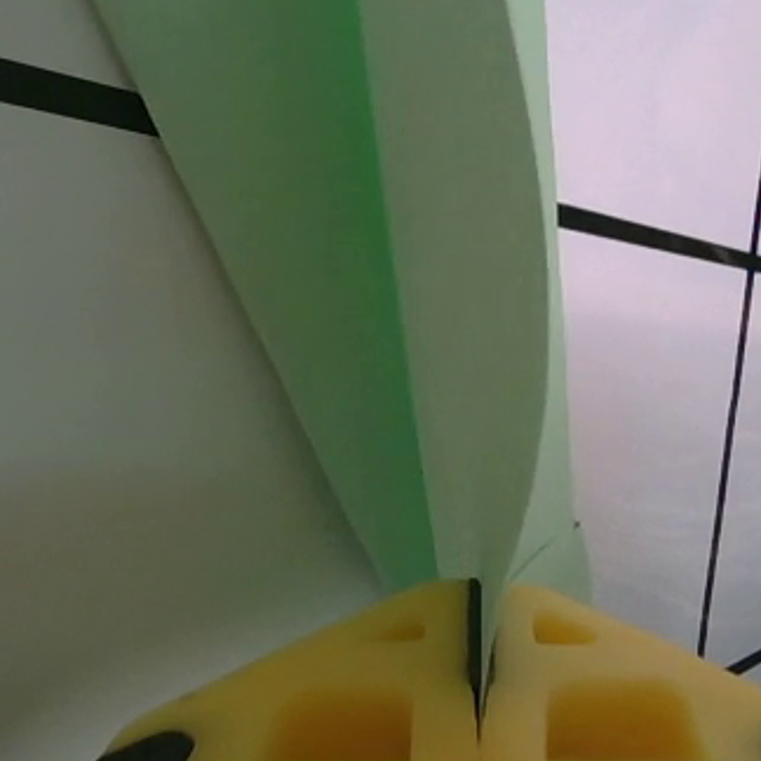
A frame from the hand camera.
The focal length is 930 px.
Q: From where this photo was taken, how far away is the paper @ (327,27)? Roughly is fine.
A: 11 centimetres
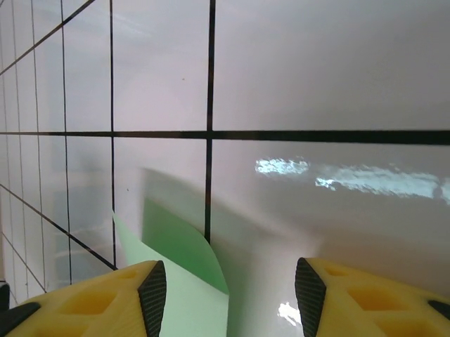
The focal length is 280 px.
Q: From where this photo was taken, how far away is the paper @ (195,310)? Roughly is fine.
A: 14 centimetres
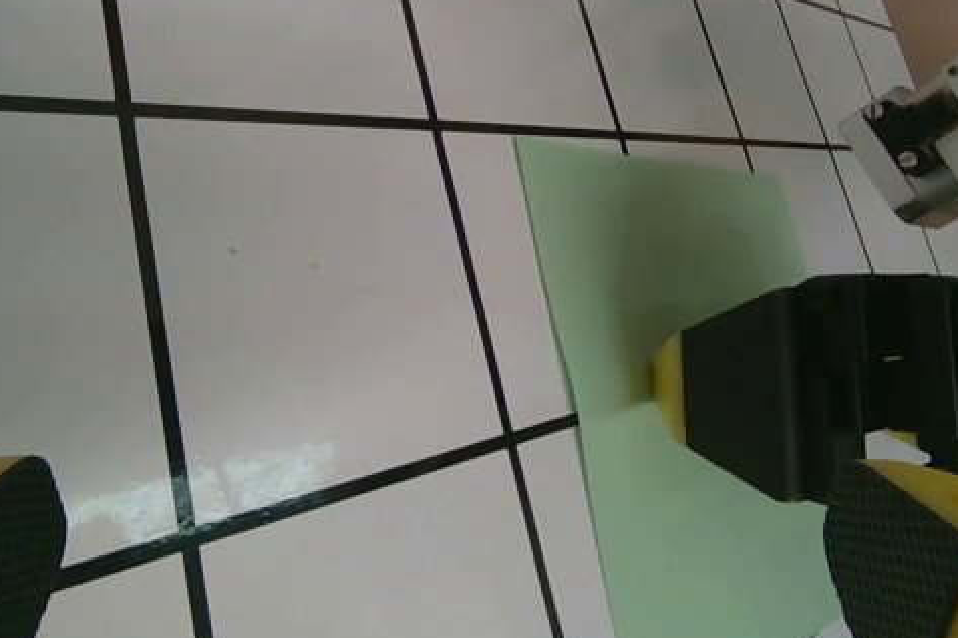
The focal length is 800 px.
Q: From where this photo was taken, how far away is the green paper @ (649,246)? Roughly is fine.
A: 31 centimetres
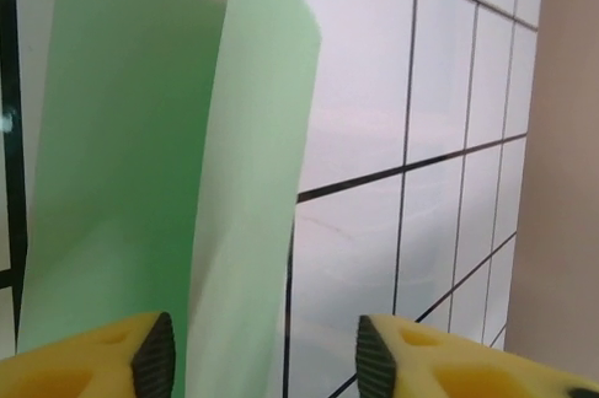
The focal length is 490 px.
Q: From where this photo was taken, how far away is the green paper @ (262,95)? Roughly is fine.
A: 16 centimetres
